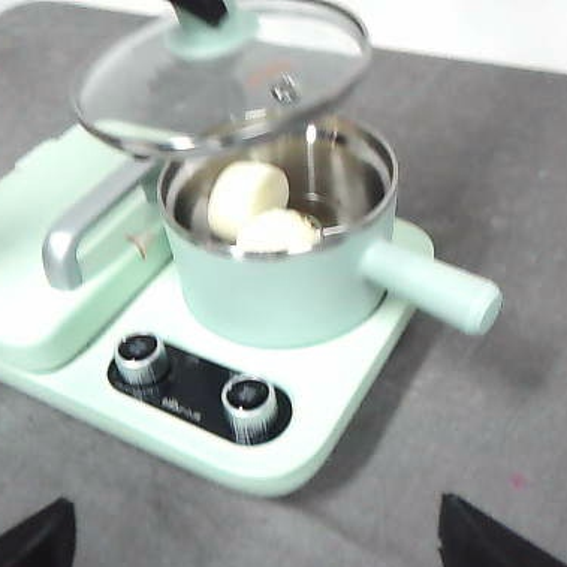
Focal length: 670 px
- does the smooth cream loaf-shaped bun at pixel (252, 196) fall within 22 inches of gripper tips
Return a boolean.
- true
